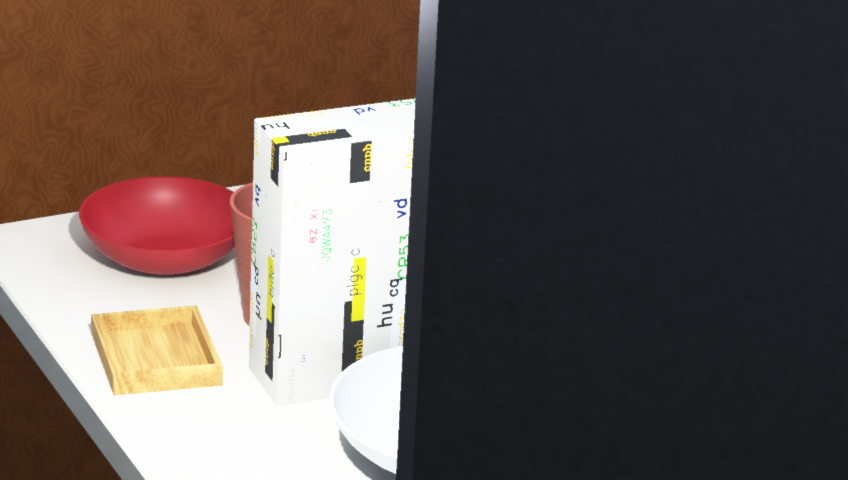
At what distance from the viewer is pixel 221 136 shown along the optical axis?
2.741m

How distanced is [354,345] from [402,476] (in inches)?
21.37

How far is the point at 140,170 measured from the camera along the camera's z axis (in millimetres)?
2718

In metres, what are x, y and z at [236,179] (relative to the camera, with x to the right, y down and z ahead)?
(-0.178, -0.057, 2.769)

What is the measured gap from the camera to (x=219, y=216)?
7.817 ft

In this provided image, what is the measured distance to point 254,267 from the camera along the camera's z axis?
215.2 centimetres

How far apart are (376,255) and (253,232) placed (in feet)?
0.308

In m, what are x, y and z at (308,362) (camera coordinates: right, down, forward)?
(-0.085, 0.090, 2.143)

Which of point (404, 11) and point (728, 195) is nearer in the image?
point (728, 195)

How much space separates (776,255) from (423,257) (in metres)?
0.227

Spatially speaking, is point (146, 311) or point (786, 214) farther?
point (146, 311)

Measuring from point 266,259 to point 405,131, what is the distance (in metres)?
0.139

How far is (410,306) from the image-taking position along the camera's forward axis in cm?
156.7

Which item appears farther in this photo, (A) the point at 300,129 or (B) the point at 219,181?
(B) the point at 219,181

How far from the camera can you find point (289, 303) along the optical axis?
6.934 feet

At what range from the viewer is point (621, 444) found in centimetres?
165.9

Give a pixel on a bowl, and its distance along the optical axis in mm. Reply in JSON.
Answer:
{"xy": [160, 223], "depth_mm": 2391}

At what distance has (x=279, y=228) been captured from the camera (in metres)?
2.088
